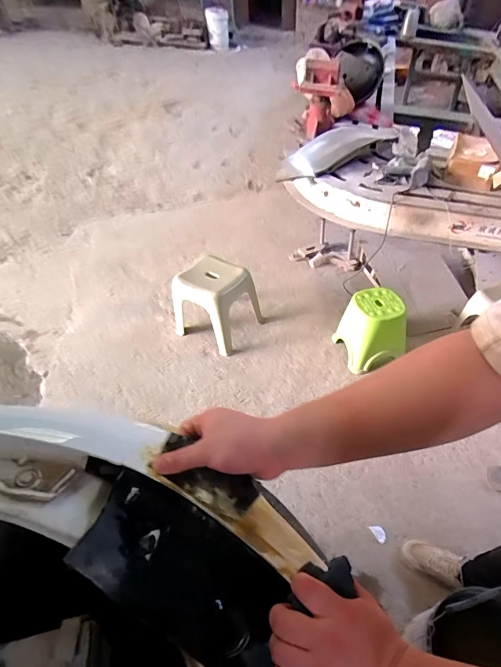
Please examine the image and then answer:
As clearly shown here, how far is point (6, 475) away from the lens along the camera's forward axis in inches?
15.32

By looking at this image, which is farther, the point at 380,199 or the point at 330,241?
the point at 330,241

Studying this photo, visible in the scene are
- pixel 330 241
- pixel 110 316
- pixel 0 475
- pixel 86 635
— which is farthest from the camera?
pixel 330 241

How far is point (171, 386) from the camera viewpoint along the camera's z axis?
5.701 feet

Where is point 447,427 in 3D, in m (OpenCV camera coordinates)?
(0.193, 0.091, 0.319)

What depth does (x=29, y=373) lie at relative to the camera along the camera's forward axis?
186.3cm

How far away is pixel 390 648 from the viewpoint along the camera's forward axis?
0.244 metres

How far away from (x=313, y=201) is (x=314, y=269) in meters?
0.598

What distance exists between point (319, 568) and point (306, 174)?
1.752 metres

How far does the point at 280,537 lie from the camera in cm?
36.0

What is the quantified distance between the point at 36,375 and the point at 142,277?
81.8 centimetres

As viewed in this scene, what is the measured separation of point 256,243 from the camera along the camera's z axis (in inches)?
108.64

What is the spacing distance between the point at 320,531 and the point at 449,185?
164.7cm

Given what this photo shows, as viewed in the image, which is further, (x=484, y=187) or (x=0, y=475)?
(x=484, y=187)

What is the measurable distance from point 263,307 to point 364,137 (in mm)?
960

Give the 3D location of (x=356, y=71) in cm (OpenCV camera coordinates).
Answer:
(63.0, -138.6, 236.7)

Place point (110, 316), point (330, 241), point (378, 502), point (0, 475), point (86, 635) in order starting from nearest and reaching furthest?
point (86, 635) < point (0, 475) < point (378, 502) < point (110, 316) < point (330, 241)

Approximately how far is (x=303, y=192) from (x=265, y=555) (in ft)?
5.866

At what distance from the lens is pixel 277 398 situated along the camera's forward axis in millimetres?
1690

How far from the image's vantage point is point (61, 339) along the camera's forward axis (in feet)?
6.635

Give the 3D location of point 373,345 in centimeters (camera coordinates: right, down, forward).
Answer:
(58.0, 6.5, 166.3)

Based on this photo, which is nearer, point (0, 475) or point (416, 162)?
point (0, 475)

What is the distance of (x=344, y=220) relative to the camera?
182.9cm
